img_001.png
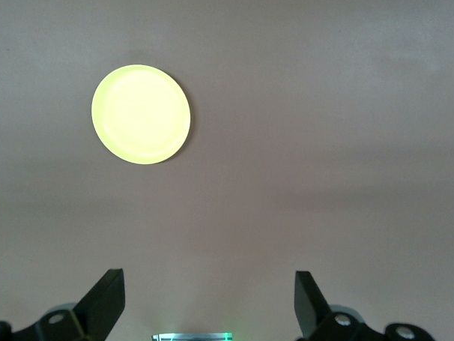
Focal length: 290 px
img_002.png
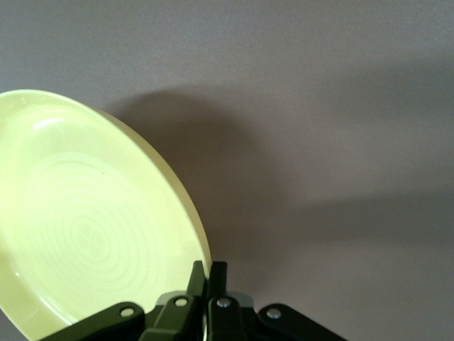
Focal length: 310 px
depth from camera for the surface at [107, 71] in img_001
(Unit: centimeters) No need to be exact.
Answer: The distance from the camera to the surface at [107, 71] in img_001 comes out to 54 centimeters.
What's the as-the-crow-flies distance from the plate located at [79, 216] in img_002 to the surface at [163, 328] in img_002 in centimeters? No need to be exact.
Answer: Measured in 3D, the distance from the plate located at [79, 216] in img_002 to the surface at [163, 328] in img_002 is 12 centimeters.
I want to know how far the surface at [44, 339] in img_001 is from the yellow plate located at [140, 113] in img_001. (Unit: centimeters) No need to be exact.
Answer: The straight-line distance between the surface at [44, 339] in img_001 and the yellow plate located at [140, 113] in img_001 is 51 centimeters.
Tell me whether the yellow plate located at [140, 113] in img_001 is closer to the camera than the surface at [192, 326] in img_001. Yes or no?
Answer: yes
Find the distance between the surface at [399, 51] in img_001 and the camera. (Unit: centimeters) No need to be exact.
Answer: Relative to the camera, the surface at [399, 51] in img_001 sits at a depth of 53 centimeters.
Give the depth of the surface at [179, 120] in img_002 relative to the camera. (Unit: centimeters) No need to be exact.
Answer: Measured from the camera, the surface at [179, 120] in img_002 is 22 centimeters away.
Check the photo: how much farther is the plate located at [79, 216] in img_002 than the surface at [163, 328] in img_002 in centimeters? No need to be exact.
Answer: Along the optical axis, the plate located at [79, 216] in img_002 is offset behind the surface at [163, 328] in img_002 by 9 centimeters.
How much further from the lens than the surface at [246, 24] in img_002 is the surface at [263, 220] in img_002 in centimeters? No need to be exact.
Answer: From the camera, the surface at [263, 220] in img_002 is more distant than the surface at [246, 24] in img_002 by 4 centimeters.
